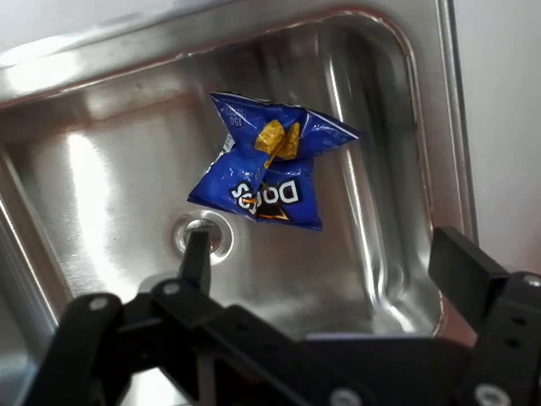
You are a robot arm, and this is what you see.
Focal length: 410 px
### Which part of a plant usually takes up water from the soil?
The roots

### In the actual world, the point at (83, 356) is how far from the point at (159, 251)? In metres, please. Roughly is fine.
Estimated: 0.35 m.

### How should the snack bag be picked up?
Gently pinch it without squeezing hard

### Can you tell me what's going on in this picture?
A black robotic gripper is positioned over a shiny metal sink with a crumpled blue Doritos bag lying in it.

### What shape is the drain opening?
Round

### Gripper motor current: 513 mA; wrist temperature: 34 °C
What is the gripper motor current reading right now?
The gripper motor current is 513 mA.

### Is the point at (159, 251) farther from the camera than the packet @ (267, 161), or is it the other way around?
Farther: the point at (159, 251)

